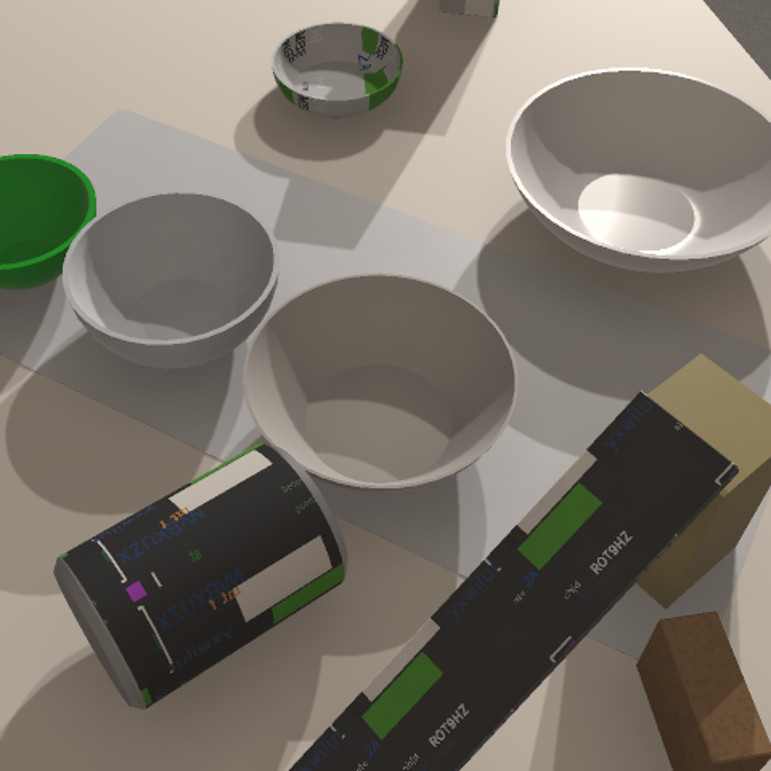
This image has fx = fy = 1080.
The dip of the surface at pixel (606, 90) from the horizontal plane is 62°.
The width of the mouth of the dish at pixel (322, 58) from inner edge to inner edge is 8.5 centimeters.
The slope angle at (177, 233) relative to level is 63°.
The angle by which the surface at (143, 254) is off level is 55°.
